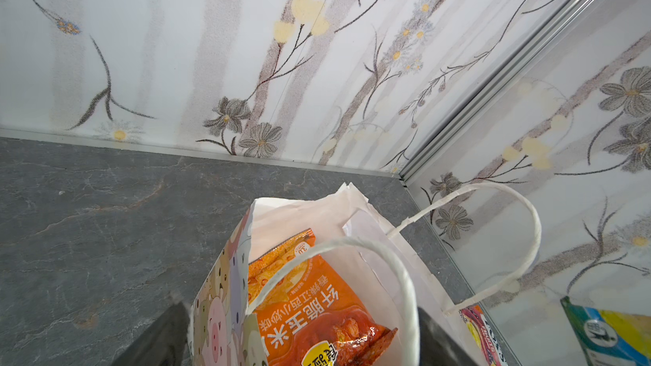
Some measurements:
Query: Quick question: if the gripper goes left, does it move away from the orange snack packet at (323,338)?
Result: yes
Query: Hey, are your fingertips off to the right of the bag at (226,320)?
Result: yes
